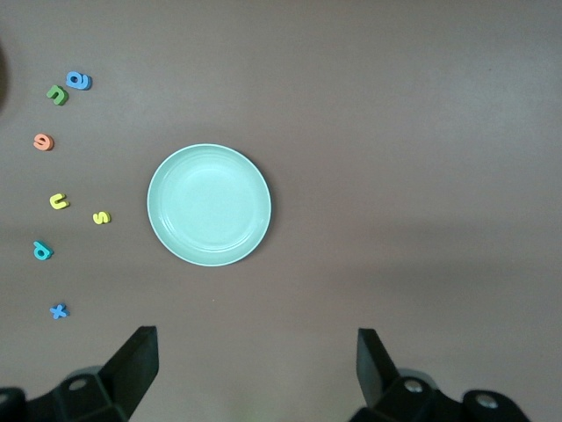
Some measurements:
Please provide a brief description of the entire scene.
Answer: A round, pale turquoise plate rests on a plain grey-brown surface. Several small, colourful letter-shaped pieces are scattered to its left. Two black mechanical parts, likely belonging to a gripper, extend into view along the bottom edge.
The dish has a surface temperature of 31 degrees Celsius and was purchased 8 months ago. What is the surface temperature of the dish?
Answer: 31 degrees Celsius.
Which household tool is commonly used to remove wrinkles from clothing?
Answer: A clothes iron.
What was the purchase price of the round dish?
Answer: The photograph cannot show its price.
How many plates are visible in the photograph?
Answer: One plate.
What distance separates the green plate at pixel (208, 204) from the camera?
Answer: 565 millimetres
